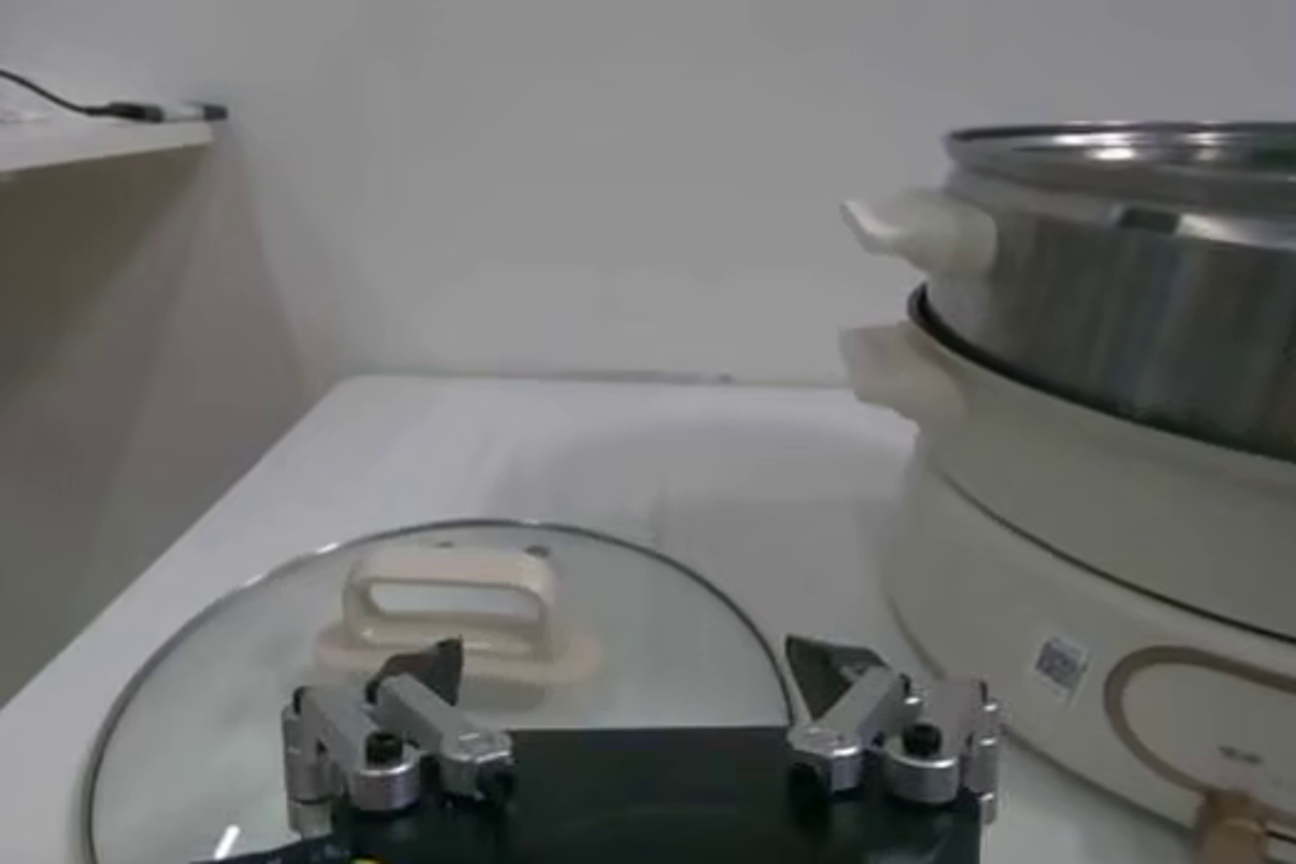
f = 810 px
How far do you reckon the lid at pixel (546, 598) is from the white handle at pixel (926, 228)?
19.7 centimetres
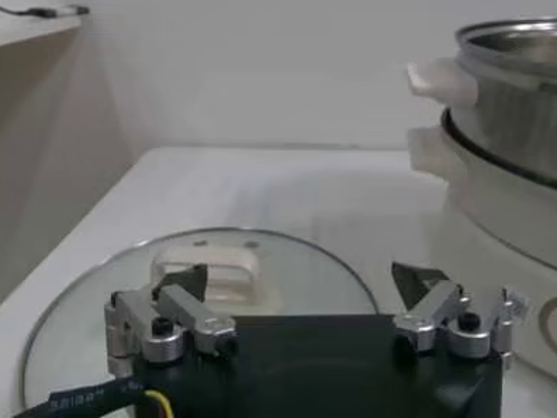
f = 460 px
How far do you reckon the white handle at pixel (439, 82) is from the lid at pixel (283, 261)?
22.6 centimetres
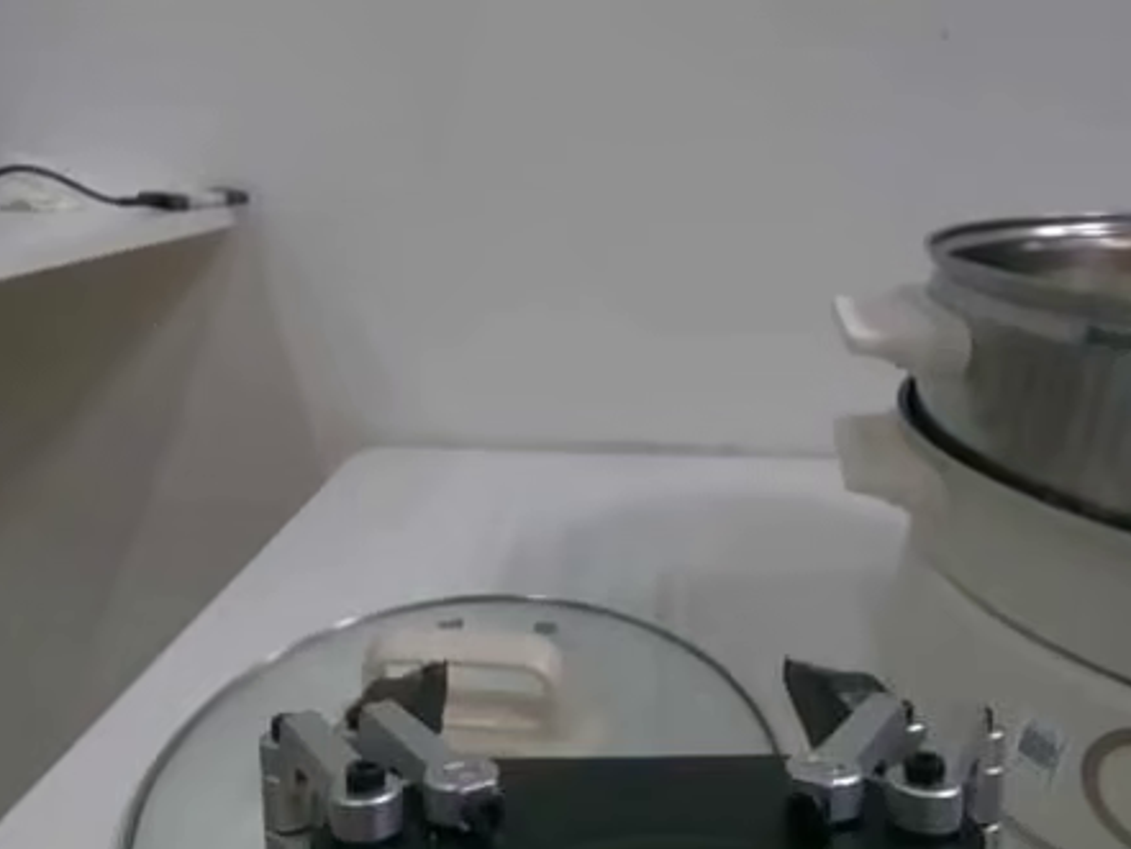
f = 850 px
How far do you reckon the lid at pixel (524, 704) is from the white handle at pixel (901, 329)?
21.6 centimetres
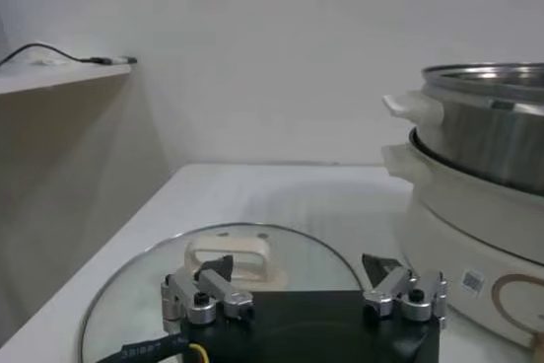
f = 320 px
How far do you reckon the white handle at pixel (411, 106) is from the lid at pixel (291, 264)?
22.0 centimetres
